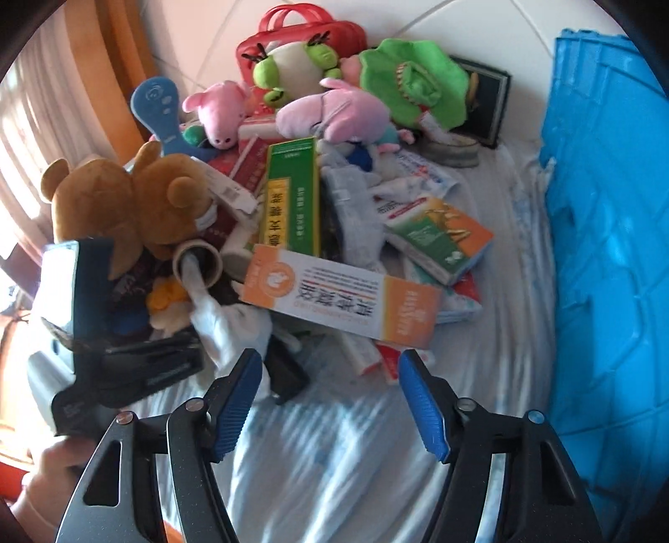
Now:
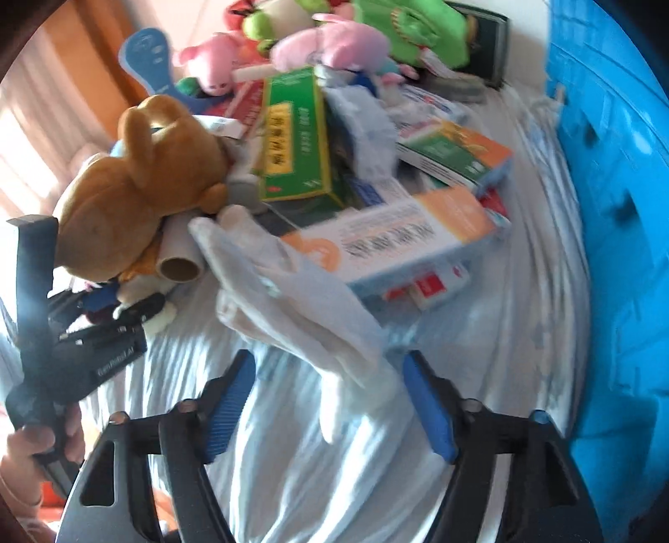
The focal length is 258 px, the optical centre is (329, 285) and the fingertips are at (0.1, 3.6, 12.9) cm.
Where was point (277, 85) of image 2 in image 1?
[278, 157]
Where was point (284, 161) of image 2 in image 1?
[279, 242]
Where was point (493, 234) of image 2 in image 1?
[461, 318]
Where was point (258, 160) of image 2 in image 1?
[255, 233]
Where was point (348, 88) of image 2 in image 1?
[344, 168]
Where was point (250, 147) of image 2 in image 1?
[250, 217]
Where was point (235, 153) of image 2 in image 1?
[233, 214]
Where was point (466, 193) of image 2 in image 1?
[430, 293]
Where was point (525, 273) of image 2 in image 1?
[488, 353]
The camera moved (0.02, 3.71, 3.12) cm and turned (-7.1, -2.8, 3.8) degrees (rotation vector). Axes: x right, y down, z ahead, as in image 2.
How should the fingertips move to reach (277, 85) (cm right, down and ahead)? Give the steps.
Same point in image 1: (278, 157)
Lens distortion: too large to triangulate
Depth by eye ≈ 19.4 cm
Right of the camera ≈ -5.2 cm
Down from the camera ≈ -19.6 cm
Offset = (right, down, depth) - fingertips = (-5.2, -19.6, 19.4) - (0.1, 3.6, 12.9) = (-5.3, -23.2, 6.5) cm
Would closing now pinch that exact spot? no
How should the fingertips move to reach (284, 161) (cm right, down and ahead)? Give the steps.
Same point in image 1: (279, 242)
Lens distortion: too large to triangulate
Depth by eye ≈ 18.6 cm
Right of the camera ≈ -3.6 cm
Down from the camera ≈ -9.8 cm
Offset = (right, down, depth) - fingertips = (-3.6, -9.8, 18.6) - (0.1, 3.6, 12.9) = (-3.7, -13.4, 5.7) cm
Would closing now pinch that exact spot? no
